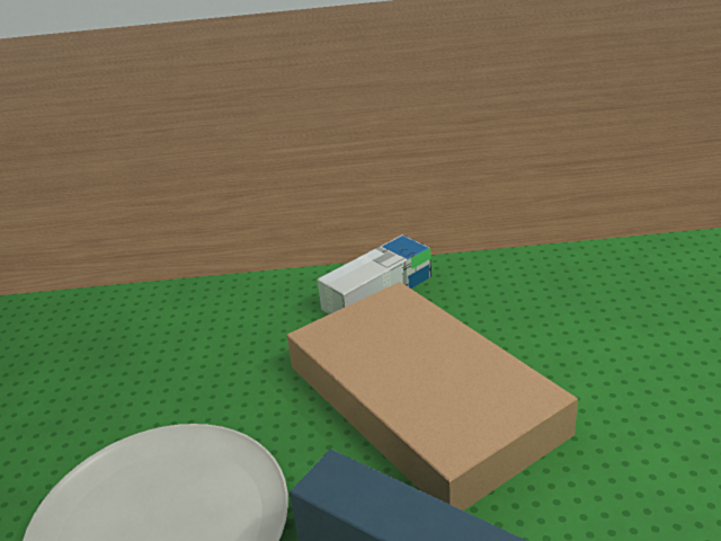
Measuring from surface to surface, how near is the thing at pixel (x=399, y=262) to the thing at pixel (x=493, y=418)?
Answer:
1.5cm
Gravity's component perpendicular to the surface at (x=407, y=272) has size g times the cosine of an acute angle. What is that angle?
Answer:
90°
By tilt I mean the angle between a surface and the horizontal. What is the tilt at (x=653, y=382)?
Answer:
0°
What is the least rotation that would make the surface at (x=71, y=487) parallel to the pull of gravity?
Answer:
62°
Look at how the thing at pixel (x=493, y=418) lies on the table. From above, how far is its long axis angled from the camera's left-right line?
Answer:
55°
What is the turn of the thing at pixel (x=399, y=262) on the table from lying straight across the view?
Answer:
41°
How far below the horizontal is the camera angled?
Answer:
32°
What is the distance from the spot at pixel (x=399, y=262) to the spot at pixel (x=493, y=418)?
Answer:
19.0cm
